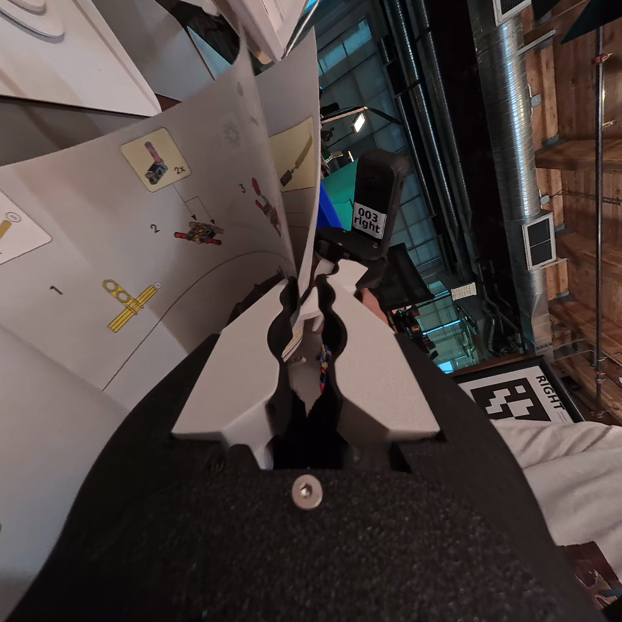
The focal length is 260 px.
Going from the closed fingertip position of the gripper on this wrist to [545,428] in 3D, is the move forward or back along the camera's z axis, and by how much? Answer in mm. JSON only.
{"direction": "forward", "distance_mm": 287}

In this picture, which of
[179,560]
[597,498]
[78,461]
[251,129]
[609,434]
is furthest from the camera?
[609,434]

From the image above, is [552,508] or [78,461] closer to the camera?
[78,461]

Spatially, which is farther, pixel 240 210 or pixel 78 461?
pixel 240 210

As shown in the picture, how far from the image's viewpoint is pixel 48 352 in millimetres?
111

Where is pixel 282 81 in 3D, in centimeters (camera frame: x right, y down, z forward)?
(-1.3, -10.8, 12.3)

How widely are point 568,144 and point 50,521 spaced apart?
490.7cm

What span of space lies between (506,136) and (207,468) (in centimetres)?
413.5

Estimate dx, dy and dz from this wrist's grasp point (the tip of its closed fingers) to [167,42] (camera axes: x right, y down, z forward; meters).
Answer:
(-0.204, -0.365, 0.216)

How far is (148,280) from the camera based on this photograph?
17.2 centimetres

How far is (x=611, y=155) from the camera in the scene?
2.49 meters

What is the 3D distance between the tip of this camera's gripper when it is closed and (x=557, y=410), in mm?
891

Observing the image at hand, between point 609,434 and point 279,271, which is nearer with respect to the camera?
point 279,271

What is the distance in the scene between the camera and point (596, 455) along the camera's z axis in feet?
1.24

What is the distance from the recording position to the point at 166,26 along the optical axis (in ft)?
1.28

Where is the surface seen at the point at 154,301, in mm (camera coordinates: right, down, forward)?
(-102, -6, 170)

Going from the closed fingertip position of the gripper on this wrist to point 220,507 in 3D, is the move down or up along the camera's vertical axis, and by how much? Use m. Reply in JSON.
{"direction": "down", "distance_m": 0.050}

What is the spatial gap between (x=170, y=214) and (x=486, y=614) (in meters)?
0.21

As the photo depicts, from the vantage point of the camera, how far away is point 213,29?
1.68 metres

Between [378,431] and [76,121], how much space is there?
0.857ft

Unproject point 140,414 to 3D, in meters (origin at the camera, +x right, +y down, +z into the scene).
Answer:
(-0.044, 0.027, 0.068)

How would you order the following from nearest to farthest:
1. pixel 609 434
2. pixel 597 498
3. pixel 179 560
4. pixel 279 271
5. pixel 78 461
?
pixel 179 560 → pixel 78 461 → pixel 279 271 → pixel 597 498 → pixel 609 434

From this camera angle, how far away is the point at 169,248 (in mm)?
192

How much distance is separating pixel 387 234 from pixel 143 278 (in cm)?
22.3

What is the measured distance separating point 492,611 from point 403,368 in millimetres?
51

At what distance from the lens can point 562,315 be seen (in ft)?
14.14

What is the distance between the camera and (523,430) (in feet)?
1.46
